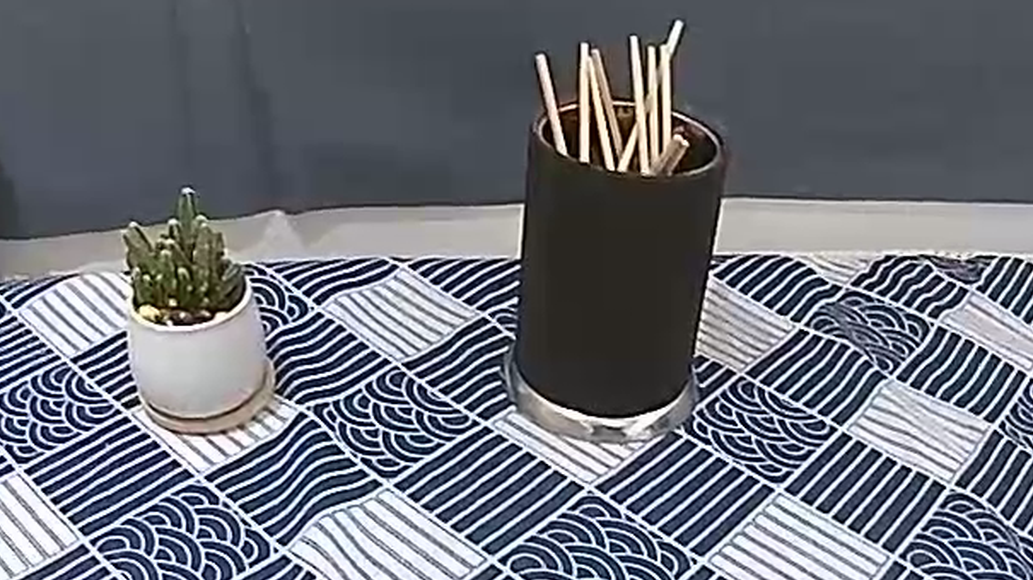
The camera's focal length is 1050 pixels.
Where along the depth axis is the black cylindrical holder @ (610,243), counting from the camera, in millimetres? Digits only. 538
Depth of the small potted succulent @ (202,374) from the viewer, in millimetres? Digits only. 569
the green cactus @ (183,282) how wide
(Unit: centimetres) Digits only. 5.8
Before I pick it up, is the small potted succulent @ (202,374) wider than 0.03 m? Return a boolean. true
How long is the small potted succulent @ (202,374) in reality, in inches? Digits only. 4.9
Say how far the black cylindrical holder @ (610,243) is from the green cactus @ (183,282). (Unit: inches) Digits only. 9.0
